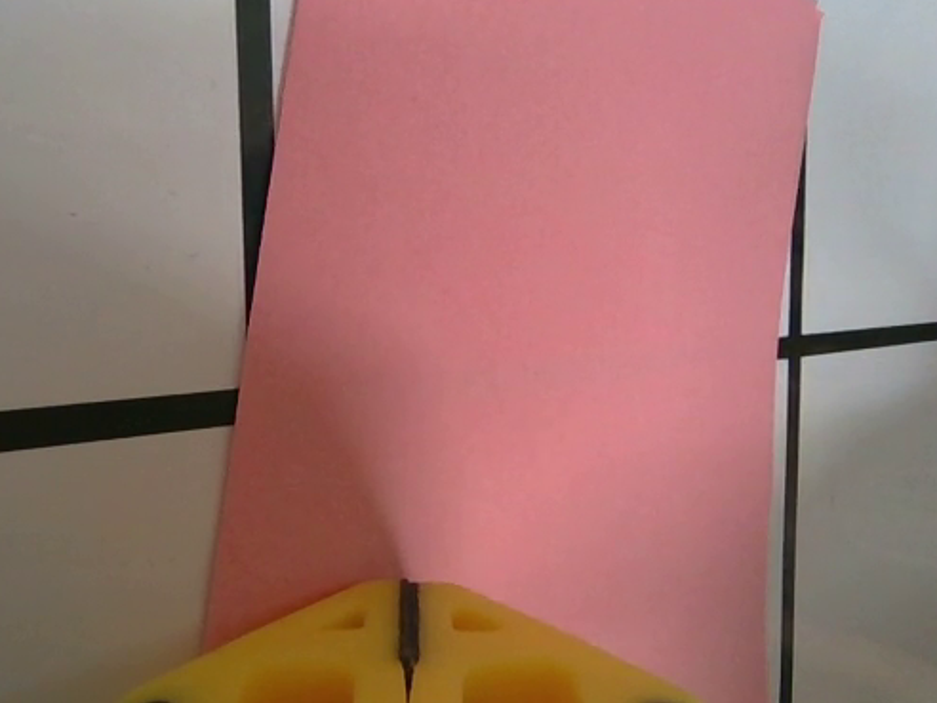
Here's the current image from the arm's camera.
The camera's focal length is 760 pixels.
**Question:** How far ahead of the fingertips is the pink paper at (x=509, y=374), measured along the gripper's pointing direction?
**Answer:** 0.022 m.

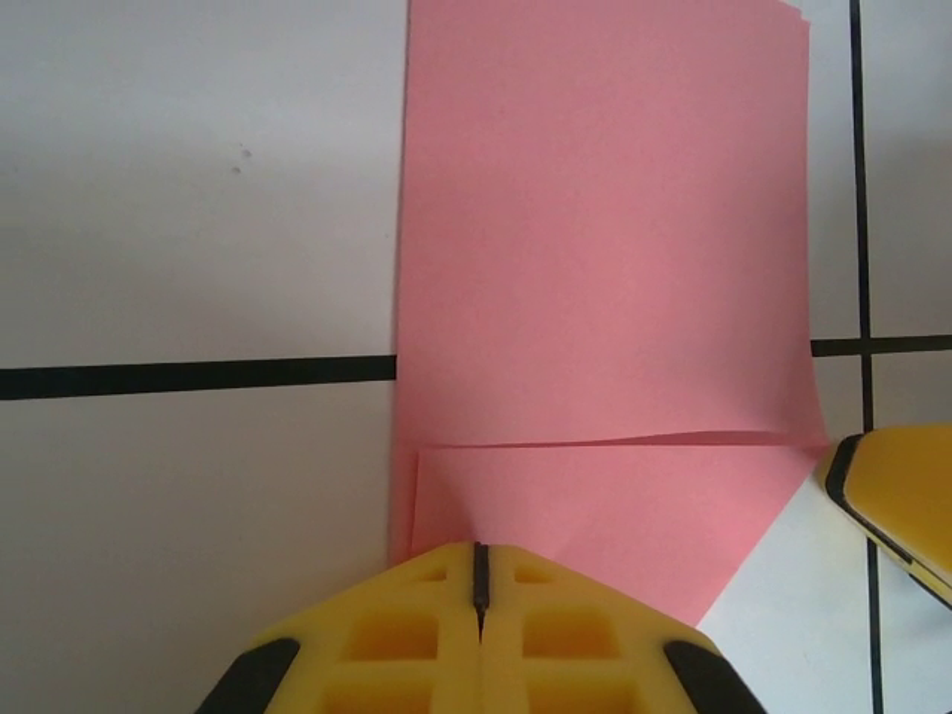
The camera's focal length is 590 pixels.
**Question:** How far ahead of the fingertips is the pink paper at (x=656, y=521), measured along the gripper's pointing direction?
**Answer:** 0.020 m.

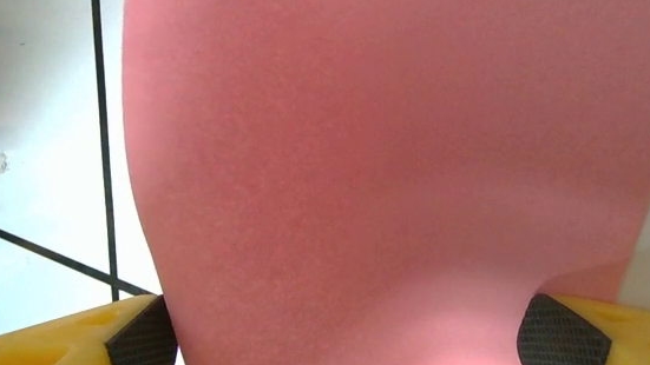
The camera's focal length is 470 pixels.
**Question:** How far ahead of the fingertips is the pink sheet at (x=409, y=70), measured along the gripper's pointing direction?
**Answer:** 0.019 m.

